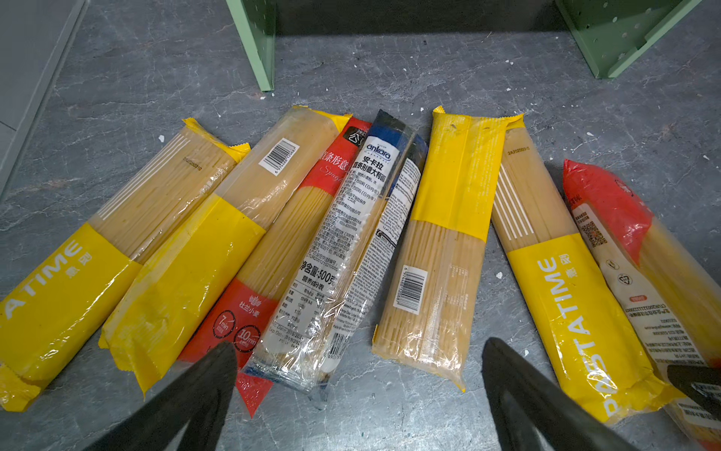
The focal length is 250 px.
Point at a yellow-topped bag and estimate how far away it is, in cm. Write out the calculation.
Location: (181, 282)
Opposite edges: (192, 216), (247, 256)
Size in the image = sqrt((247 - 192)^2 + (256 - 216)^2) = 68 px
True size: about 6.5 cm
Distance = focal length * true size / size in the image = 250 * 6.5 / 68 = 23.9 cm
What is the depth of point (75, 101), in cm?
32.0
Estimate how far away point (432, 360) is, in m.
0.22
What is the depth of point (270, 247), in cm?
24.0
